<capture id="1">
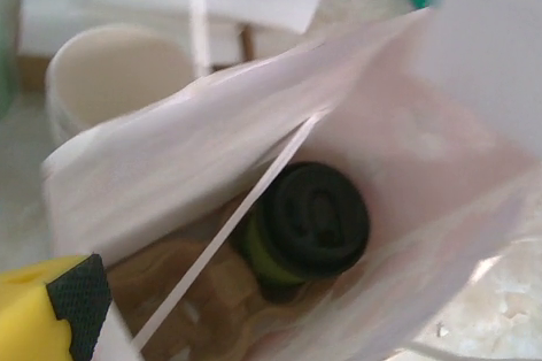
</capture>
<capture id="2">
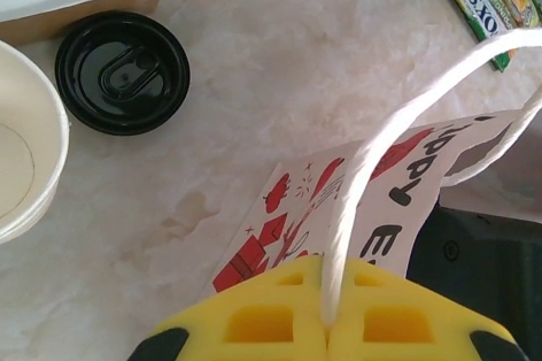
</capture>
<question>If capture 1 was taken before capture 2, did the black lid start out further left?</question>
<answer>No.</answer>
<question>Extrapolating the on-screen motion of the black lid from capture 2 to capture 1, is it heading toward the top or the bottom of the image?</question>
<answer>The bottom.</answer>
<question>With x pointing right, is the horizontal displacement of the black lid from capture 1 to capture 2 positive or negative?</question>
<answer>Negative.</answer>
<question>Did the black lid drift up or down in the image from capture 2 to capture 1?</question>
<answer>Down.</answer>
